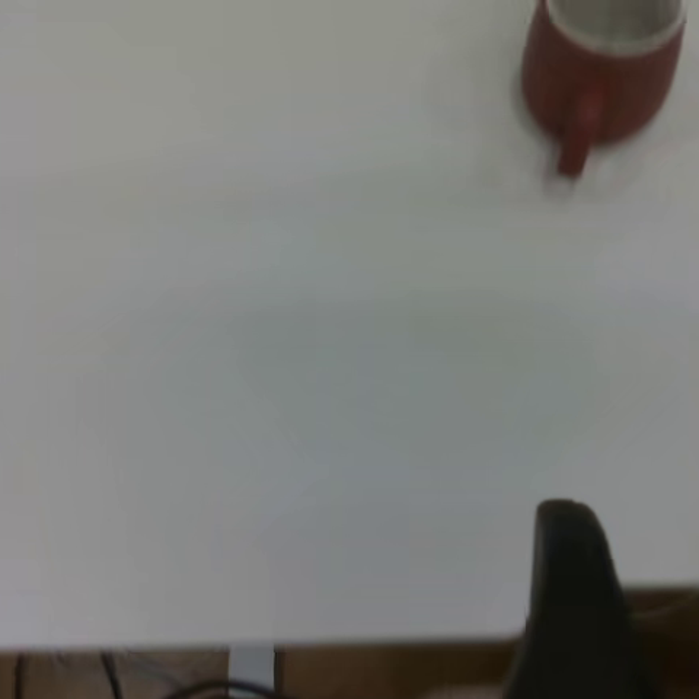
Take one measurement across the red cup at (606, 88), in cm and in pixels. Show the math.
Physical size ~ 8.8 cm
Edges: (523, 88), (669, 88)
Apparent size = 669 - 523 = 146 px
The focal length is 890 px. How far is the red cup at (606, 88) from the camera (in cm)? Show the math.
Depth = focal length * physical size / apparent size = 890 * 8.8 / 146 = 53.6 cm
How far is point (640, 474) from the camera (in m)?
0.501
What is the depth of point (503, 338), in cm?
53.1
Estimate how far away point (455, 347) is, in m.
0.529
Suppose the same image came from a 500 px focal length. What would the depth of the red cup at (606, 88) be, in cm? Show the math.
Depth = focal length * physical size / apparent size = 500 * 8.8 / 146 = 30.1 cm
